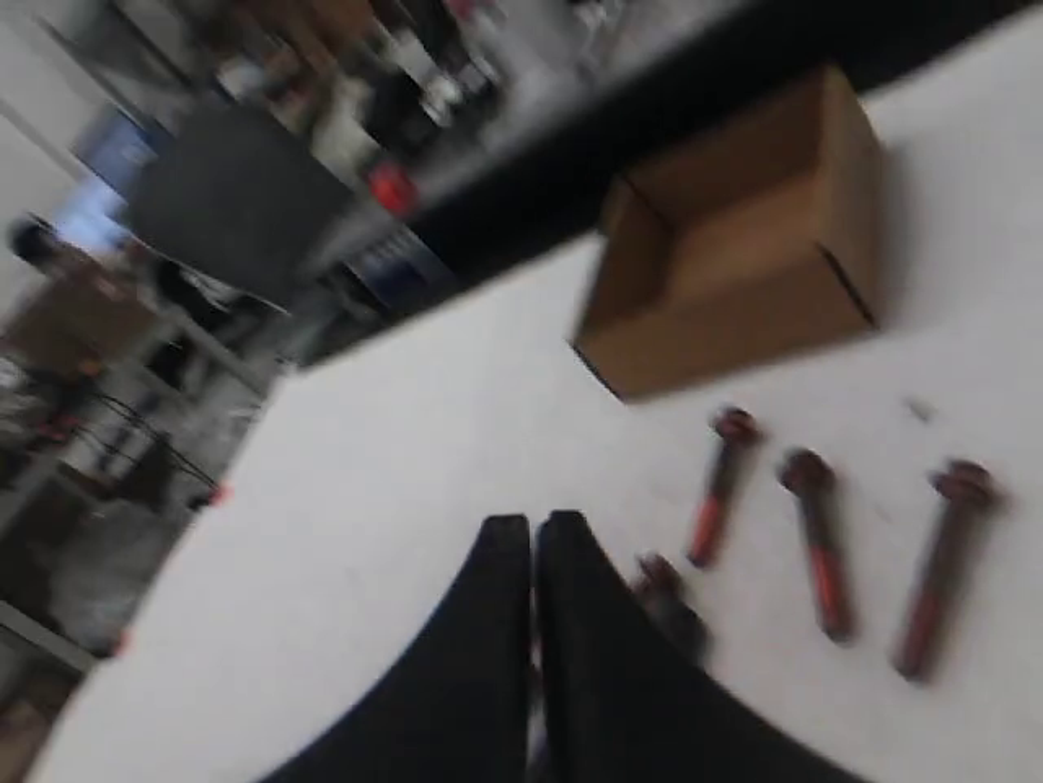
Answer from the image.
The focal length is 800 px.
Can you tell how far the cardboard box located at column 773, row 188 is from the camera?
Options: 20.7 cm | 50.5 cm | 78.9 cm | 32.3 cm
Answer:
50.5 cm
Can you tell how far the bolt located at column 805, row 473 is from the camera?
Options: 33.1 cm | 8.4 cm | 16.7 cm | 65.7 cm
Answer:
33.1 cm
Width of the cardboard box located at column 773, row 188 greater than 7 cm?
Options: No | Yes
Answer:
Yes
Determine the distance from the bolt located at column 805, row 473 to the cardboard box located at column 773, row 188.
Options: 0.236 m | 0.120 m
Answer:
0.236 m
